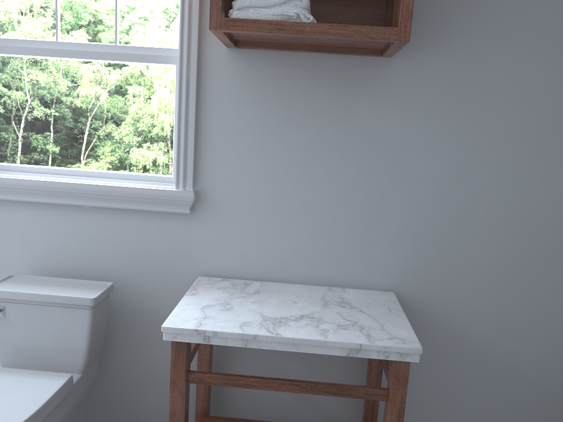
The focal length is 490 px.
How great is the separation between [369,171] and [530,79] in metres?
0.70

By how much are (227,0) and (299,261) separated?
1.05 m

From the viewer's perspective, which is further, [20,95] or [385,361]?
[20,95]

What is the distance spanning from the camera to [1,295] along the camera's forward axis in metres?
1.86

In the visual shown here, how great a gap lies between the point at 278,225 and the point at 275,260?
15 cm

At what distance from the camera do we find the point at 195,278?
2.10 metres

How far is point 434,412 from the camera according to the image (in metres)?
2.14

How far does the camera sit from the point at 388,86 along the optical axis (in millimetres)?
1923

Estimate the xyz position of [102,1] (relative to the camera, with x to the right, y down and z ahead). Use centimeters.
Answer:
(-497, -581, 1353)

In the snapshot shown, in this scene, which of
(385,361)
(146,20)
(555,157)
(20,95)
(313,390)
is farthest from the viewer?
(146,20)

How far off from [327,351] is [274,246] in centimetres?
62

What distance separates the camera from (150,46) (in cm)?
202

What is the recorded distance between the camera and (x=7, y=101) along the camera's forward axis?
12.8m

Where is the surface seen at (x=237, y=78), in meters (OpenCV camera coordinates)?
(-0.18, -0.53, 1.95)

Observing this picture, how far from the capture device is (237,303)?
179 cm

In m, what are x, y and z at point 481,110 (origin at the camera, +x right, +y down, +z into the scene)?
(0.79, -0.39, 1.92)

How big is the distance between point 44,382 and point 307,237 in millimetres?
1118

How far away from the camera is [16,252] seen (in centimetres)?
212

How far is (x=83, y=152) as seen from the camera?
13.4 metres

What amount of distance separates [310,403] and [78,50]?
5.90ft

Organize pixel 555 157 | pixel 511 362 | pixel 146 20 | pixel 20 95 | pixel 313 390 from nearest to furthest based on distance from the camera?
1. pixel 313 390
2. pixel 555 157
3. pixel 511 362
4. pixel 20 95
5. pixel 146 20

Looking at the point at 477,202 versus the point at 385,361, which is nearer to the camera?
the point at 385,361
